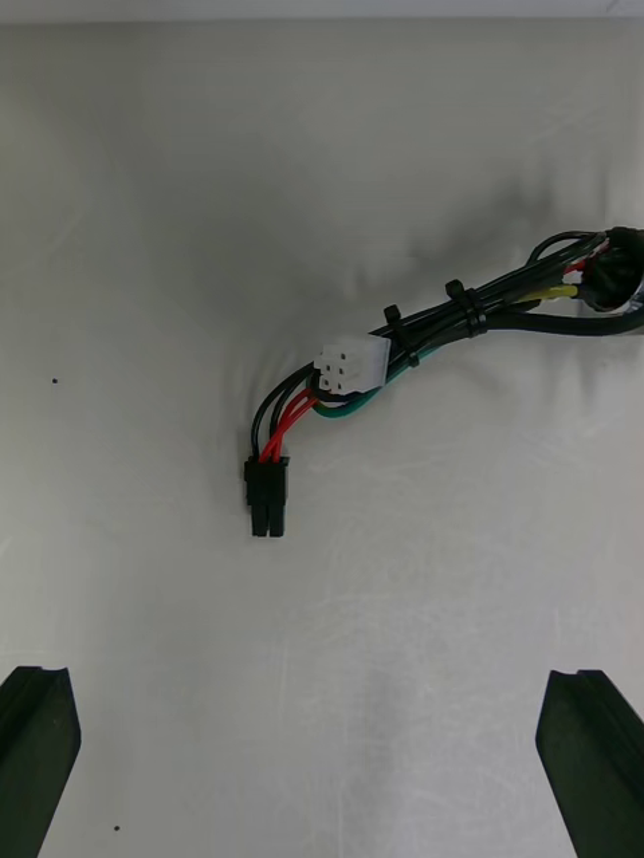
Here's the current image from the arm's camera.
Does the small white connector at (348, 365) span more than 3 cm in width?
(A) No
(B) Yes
(A) No
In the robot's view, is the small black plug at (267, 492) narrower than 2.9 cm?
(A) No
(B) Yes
(B) Yes
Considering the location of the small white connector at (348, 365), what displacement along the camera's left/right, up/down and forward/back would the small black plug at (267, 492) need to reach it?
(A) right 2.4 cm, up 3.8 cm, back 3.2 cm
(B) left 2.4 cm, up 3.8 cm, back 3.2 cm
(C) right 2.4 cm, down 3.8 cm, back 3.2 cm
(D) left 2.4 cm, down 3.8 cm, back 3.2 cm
(A) right 2.4 cm, up 3.8 cm, back 3.2 cm
